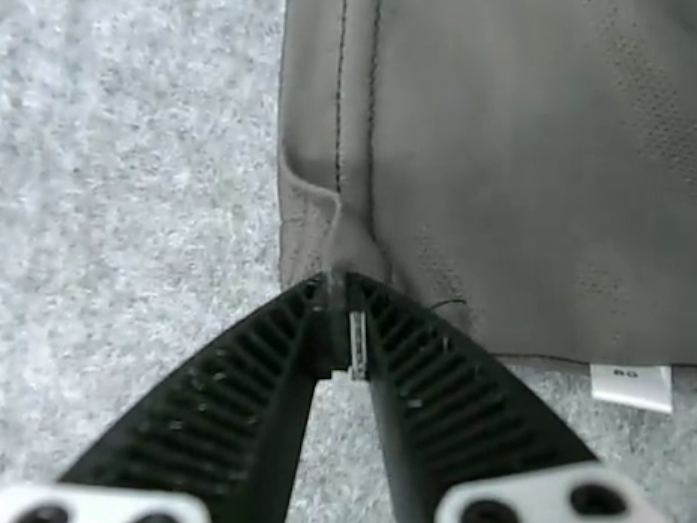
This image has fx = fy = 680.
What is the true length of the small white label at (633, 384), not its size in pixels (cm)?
1.7 cm
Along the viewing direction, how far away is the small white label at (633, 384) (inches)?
5.7 in
